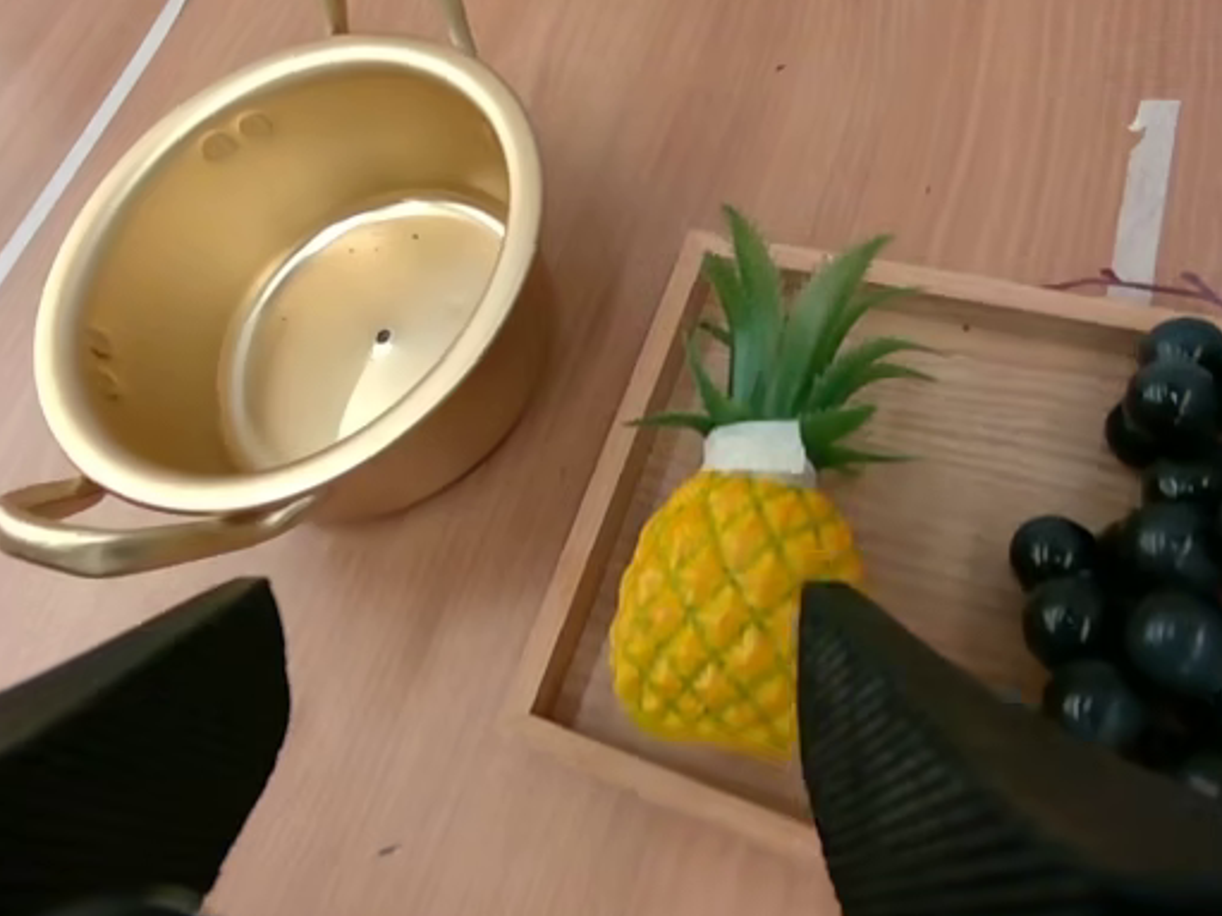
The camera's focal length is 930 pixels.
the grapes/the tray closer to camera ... the grapes
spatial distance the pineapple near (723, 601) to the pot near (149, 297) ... 23 centimetres
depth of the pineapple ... 20 centimetres
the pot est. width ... 17 centimetres
